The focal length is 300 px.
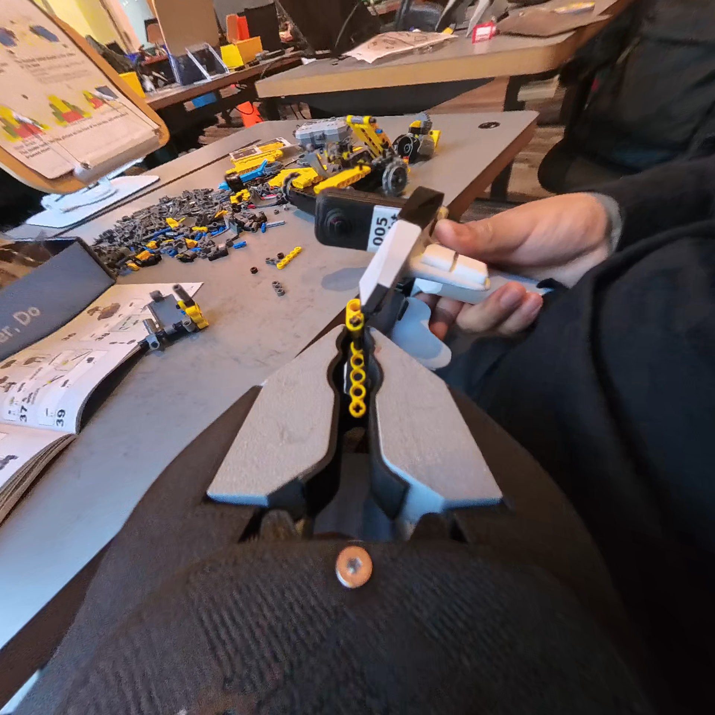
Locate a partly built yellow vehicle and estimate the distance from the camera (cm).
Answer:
(348, 158), 37.1 cm

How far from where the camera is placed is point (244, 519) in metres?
0.060

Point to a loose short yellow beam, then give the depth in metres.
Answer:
(289, 257), 0.332 metres

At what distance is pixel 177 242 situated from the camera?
38.0 cm

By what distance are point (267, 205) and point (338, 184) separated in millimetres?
144

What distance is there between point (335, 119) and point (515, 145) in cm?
32.9

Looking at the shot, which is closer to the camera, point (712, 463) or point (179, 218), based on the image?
point (712, 463)

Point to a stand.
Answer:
[58,97]

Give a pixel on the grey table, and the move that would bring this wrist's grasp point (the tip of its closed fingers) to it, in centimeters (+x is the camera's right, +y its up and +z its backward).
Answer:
(240, 348), offset (-9.9, -0.7, -10.0)

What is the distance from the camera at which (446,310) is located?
0.222 m

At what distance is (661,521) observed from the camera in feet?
0.283

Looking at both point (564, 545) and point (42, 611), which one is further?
point (42, 611)

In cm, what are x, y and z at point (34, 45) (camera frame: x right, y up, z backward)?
(-52.9, 51.0, -49.0)

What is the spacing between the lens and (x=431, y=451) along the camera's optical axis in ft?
0.243

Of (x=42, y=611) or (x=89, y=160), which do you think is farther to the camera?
(x=89, y=160)

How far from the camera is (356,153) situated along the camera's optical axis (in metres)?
0.413

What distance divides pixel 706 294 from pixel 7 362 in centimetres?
45.8

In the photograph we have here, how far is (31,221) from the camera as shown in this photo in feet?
1.930

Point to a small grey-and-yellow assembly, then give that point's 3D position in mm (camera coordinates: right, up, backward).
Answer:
(178, 313), at (-168, 41, -282)

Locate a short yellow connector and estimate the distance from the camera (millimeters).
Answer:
(354,314), 131 millimeters

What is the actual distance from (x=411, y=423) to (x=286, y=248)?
32.3 cm

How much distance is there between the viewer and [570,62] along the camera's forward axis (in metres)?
0.825

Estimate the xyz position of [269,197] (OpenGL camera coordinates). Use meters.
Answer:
(-0.134, 0.244, -0.457)
